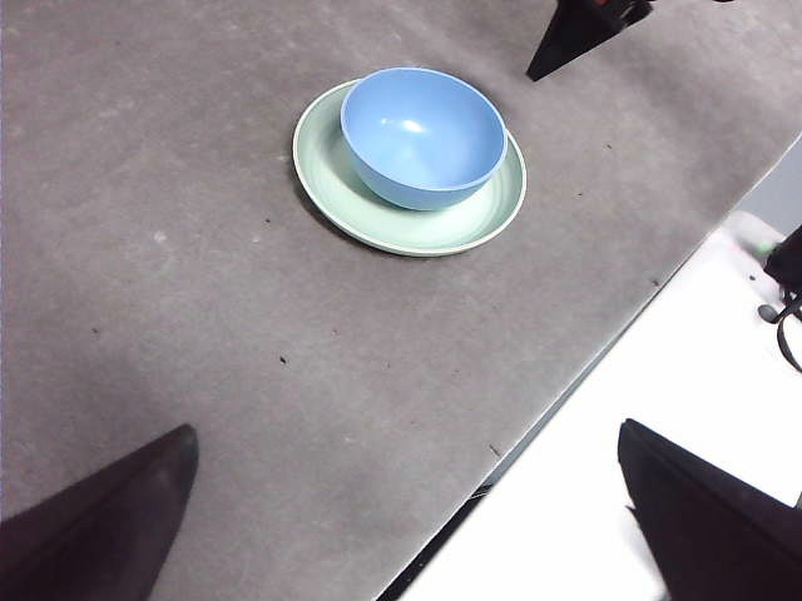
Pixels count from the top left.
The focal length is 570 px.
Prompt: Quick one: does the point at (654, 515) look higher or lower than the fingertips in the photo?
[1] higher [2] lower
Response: [2] lower

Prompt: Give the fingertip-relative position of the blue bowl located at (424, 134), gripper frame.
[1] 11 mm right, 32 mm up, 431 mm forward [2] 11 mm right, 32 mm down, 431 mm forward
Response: [1] 11 mm right, 32 mm up, 431 mm forward

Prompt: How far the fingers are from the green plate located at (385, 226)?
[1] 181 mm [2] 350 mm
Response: [2] 350 mm

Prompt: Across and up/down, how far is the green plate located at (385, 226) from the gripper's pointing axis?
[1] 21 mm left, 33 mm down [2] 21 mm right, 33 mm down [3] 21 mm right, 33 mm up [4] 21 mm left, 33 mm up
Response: [1] 21 mm left, 33 mm down

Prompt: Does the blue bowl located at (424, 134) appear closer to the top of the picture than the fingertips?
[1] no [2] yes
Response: [2] yes

